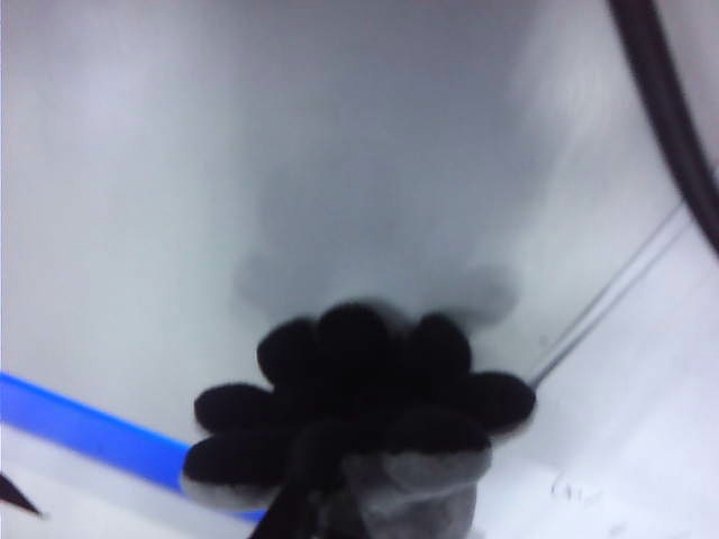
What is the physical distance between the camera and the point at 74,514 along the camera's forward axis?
0.813 feet

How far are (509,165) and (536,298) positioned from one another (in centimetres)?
3.8

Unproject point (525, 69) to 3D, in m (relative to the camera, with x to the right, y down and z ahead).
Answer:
(0.034, -0.043, 0.111)

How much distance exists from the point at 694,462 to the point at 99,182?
197mm

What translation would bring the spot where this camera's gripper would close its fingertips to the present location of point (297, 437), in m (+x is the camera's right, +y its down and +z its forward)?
(-0.006, -0.001, 0.015)

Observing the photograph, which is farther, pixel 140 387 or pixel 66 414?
pixel 66 414

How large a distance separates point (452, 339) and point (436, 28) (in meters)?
0.08

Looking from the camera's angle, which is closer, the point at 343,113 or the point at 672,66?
the point at 672,66

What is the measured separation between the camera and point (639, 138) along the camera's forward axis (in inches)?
4.43

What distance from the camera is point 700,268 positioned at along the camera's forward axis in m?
0.12

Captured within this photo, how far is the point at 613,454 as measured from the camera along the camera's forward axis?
0.16m

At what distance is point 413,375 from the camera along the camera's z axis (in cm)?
13.7

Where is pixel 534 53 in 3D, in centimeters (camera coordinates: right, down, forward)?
(3.6, -4.5, 10.9)

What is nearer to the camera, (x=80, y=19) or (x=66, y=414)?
(x=80, y=19)

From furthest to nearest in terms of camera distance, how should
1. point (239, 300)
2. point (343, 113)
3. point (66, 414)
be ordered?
point (66, 414) > point (239, 300) > point (343, 113)

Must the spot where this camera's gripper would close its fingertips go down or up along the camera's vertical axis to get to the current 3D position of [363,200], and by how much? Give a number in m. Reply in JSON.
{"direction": "up", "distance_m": 0.055}

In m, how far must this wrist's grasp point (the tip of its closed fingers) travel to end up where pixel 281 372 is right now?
0.05

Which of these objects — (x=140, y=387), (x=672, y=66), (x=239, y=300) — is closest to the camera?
(x=672, y=66)

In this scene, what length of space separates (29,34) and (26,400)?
0.16 metres

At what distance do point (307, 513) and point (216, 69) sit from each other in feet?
0.34

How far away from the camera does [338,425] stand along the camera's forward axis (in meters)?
0.11

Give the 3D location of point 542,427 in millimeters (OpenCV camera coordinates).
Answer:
(55, 50, 161)

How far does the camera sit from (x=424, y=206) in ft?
0.43

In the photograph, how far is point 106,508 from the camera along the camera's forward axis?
0.786ft

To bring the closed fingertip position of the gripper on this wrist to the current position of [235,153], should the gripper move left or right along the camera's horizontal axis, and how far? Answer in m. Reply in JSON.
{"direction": "left", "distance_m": 0.026}

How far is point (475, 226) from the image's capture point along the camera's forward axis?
5.18 inches

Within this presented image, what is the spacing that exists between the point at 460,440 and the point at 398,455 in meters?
0.01
